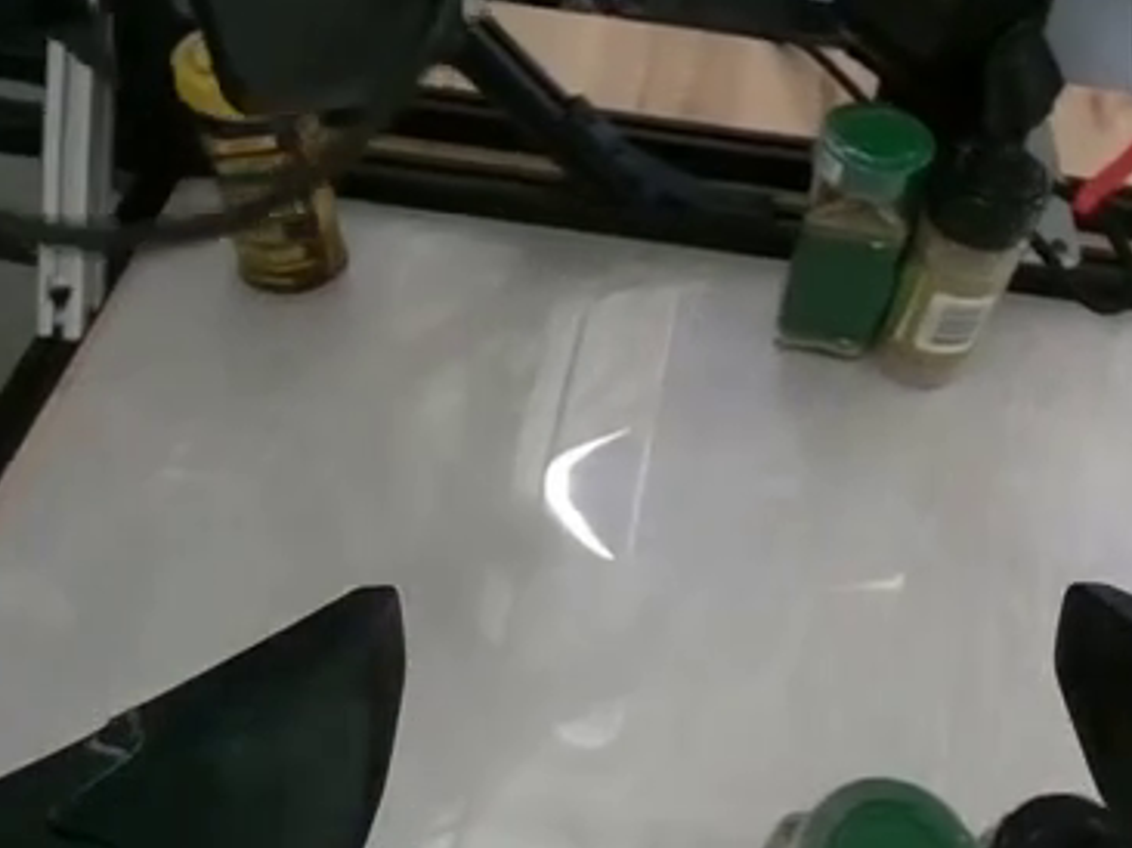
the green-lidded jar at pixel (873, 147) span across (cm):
4.1
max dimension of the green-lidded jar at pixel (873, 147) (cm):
10.8
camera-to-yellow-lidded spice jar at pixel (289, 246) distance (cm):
43.4
